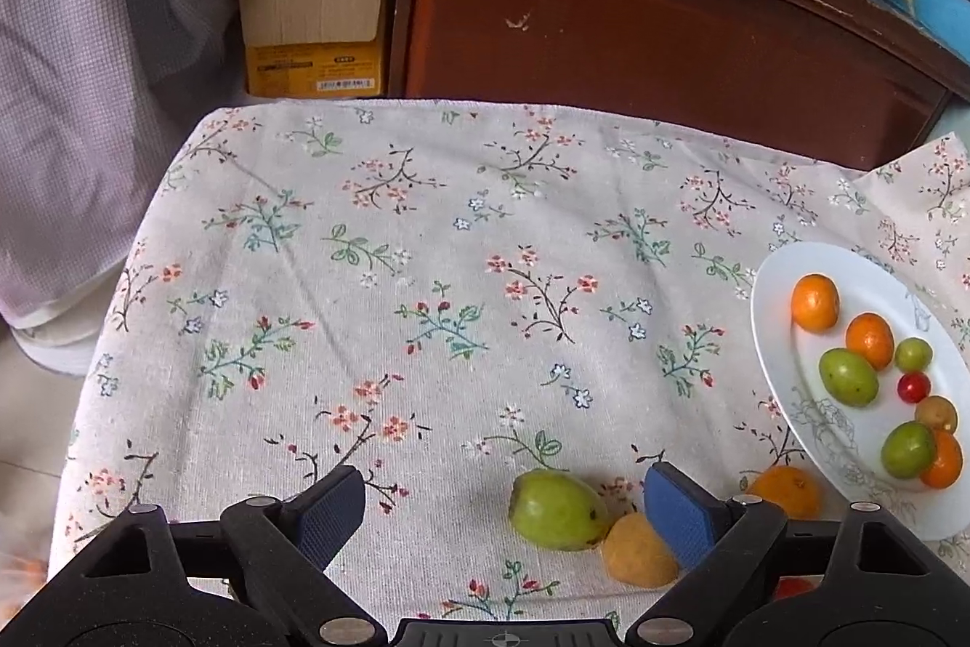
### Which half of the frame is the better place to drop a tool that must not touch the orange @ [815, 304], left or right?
Left

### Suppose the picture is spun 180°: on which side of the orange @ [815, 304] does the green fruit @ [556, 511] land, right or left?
Right

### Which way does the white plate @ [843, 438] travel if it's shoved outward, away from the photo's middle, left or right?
Right

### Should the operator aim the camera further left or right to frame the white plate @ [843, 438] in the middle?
Right

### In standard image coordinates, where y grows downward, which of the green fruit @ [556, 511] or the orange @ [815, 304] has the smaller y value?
The orange

